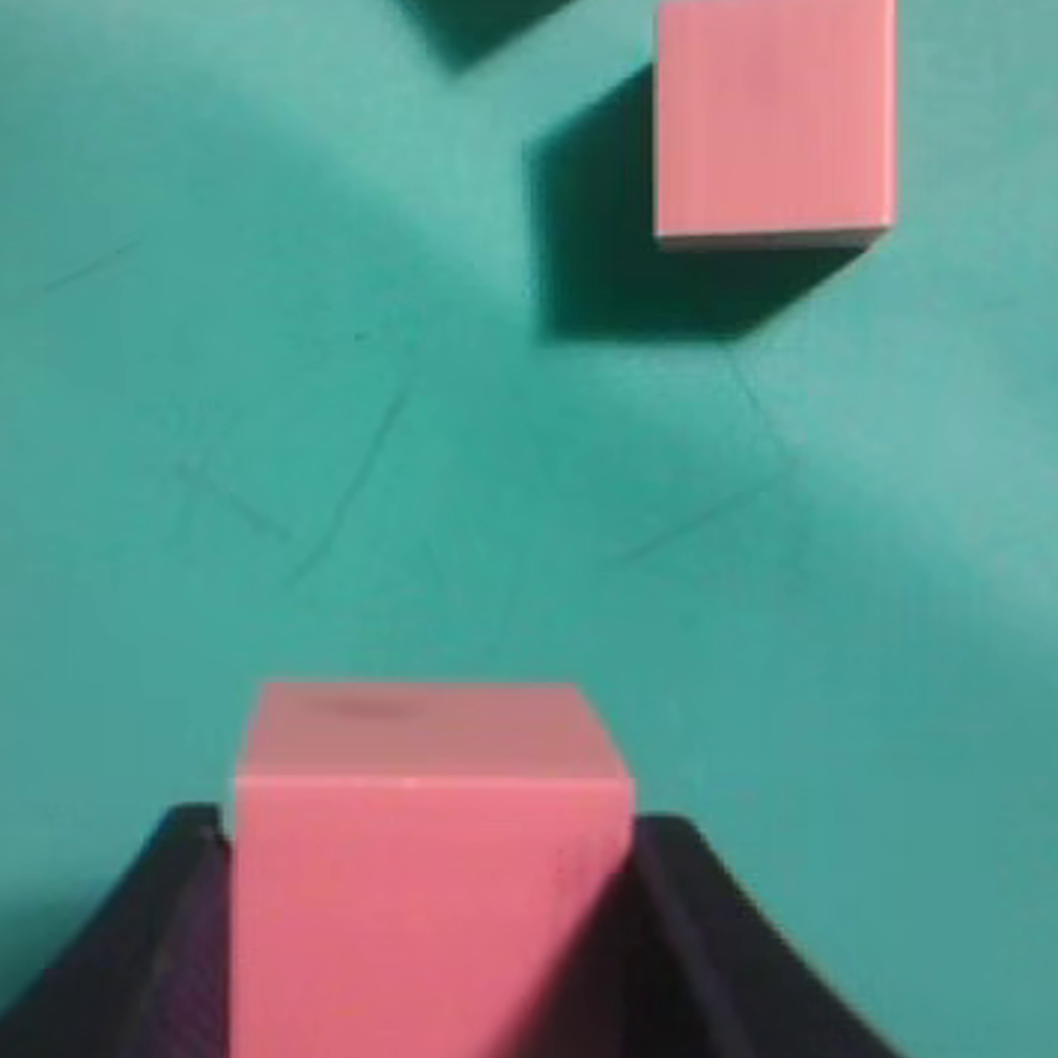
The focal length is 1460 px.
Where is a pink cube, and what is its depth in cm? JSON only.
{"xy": [430, 830], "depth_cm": 10.5}
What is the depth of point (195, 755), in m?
0.234
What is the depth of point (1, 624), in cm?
23.9
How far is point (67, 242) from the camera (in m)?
0.231
